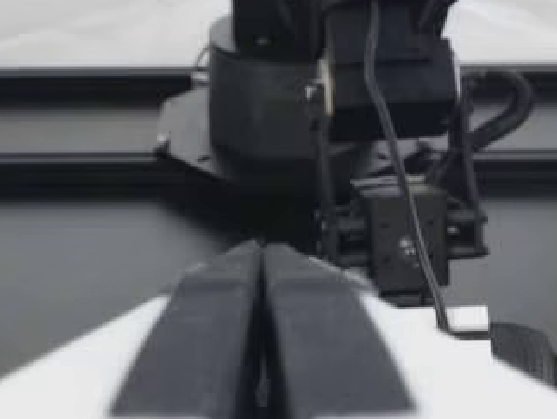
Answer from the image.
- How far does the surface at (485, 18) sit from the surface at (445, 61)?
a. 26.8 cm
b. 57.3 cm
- b.
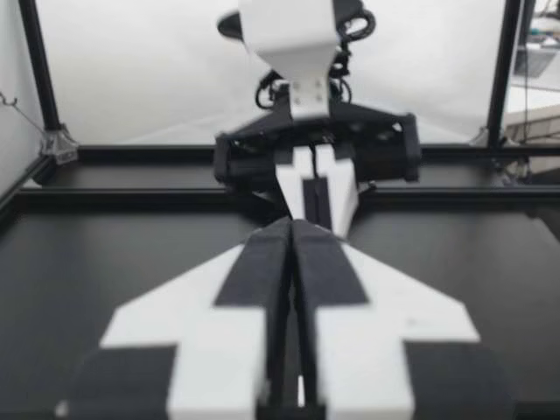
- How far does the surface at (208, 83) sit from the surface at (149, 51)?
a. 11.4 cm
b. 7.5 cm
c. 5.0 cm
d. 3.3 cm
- a.
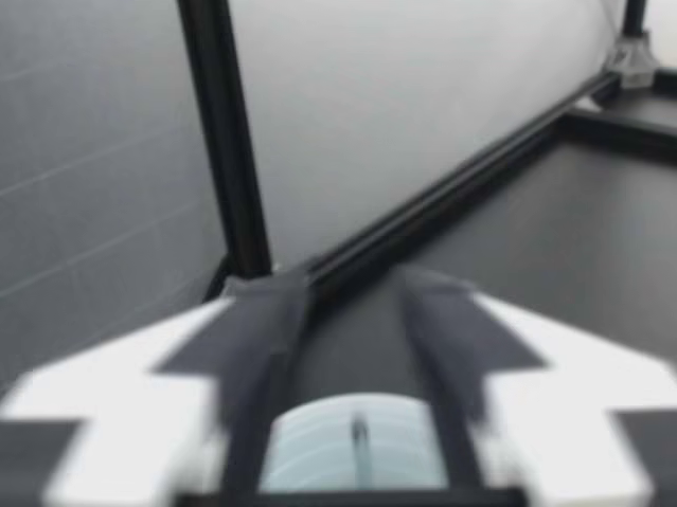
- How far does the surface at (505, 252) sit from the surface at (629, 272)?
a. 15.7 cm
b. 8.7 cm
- b.
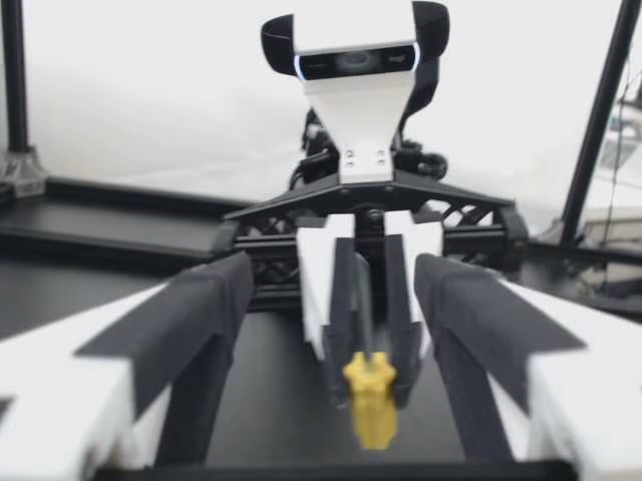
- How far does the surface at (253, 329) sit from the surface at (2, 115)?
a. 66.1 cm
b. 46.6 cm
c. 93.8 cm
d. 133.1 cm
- b.
